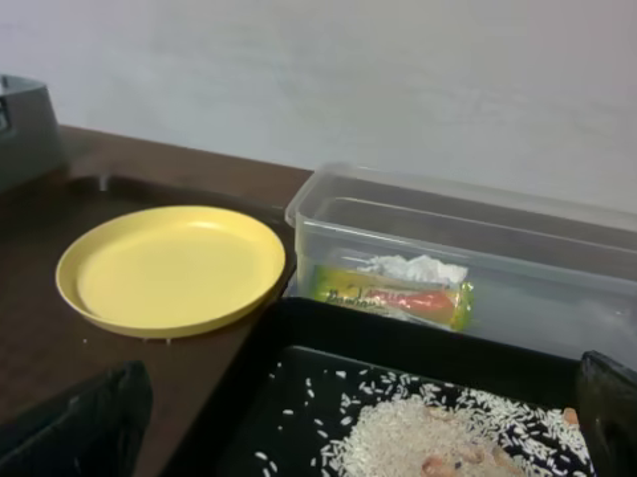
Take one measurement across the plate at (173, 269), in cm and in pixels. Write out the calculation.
Actual size ~ 18.1 cm
Edges: (56, 272), (282, 272)
Apparent size = 282 - 56 = 226 px
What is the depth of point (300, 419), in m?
0.274
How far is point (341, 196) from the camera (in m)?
0.389
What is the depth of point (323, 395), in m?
0.292
